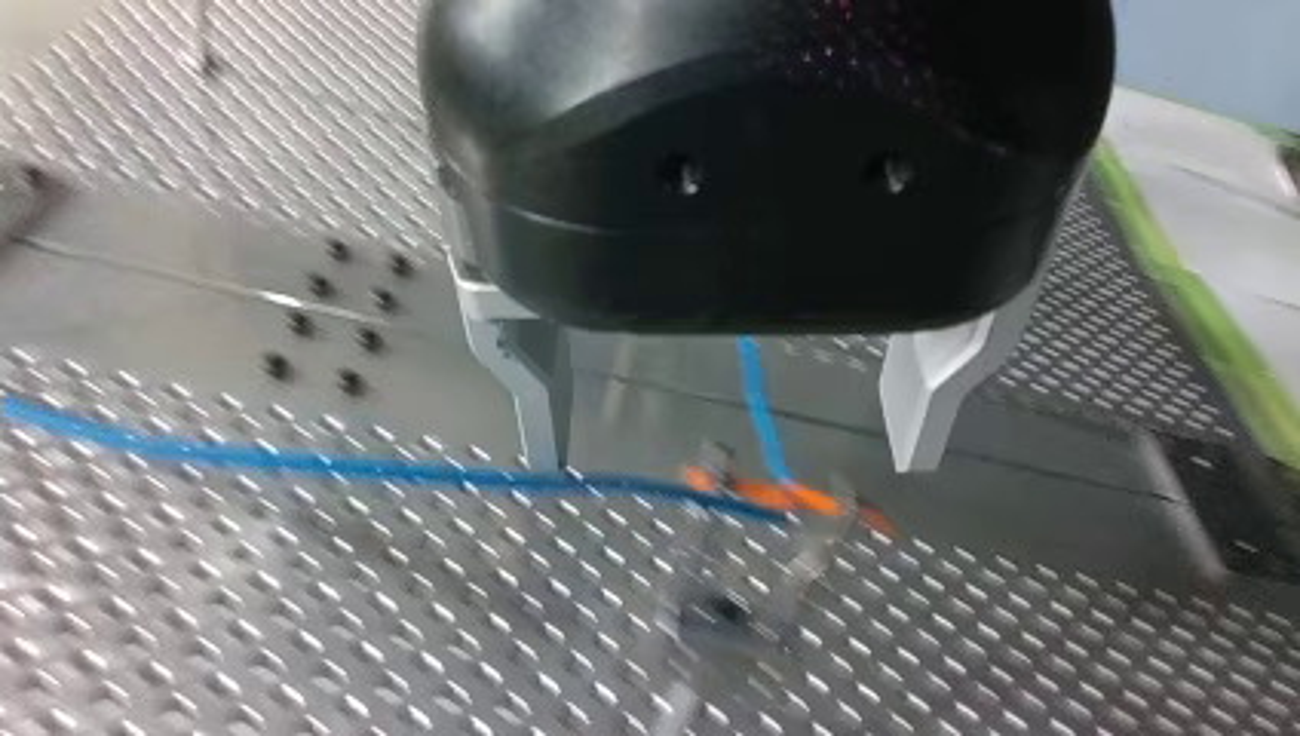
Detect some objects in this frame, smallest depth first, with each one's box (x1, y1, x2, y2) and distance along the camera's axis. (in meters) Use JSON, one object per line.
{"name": "blue cable", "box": [3, 396, 788, 524], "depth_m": 0.354}
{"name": "black screw", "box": [264, 353, 291, 380], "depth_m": 0.395}
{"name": "blue cable", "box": [739, 337, 794, 481], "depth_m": 0.498}
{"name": "green tape strip", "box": [1095, 141, 1300, 469], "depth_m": 0.622}

